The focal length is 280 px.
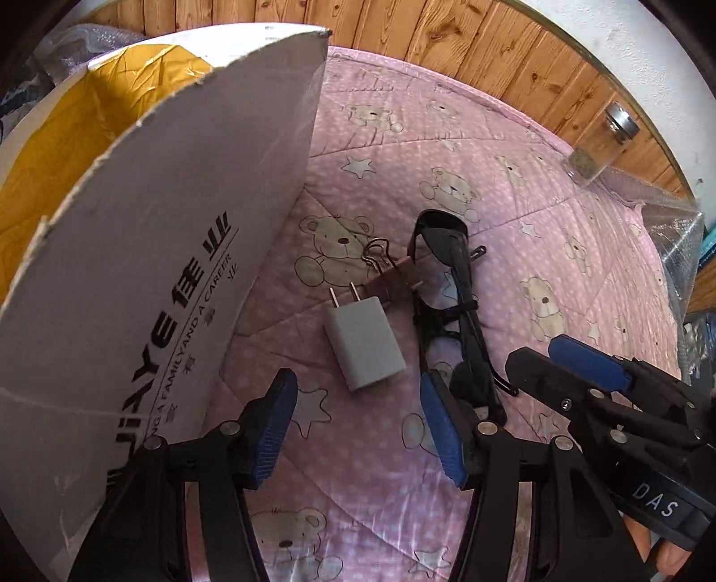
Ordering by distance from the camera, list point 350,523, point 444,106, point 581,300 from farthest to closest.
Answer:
point 444,106 → point 581,300 → point 350,523

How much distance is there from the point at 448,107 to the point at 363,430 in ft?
1.348

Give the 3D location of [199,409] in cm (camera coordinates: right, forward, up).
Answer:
(-7.9, 11.4, -5.4)

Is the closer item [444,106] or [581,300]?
[581,300]

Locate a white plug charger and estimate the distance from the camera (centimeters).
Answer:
[365,342], 14.5 centimeters

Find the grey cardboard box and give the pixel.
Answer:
[156,223]

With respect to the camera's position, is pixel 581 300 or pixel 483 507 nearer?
pixel 483 507

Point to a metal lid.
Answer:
(622,121)

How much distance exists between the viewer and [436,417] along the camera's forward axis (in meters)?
0.096

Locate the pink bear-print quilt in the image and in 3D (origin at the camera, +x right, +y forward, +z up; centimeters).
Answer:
(514, 188), at (18.4, 26.7, 13.3)

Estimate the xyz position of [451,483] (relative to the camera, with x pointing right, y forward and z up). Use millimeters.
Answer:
(55, 130, -107)

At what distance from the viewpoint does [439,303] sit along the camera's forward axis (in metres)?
0.176

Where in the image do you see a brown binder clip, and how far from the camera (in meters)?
[384, 268], 0.180 meters

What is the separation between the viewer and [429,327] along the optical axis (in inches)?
6.53

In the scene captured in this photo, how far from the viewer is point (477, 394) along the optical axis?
146 millimetres

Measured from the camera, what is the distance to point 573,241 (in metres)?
0.263

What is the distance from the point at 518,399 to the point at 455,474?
13.0 centimetres

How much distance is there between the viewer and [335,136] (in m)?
0.228

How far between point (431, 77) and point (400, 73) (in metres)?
0.058

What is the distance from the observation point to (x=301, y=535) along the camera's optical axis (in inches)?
4.21

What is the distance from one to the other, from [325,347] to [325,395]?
2.7cm

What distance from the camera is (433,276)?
0.607 ft
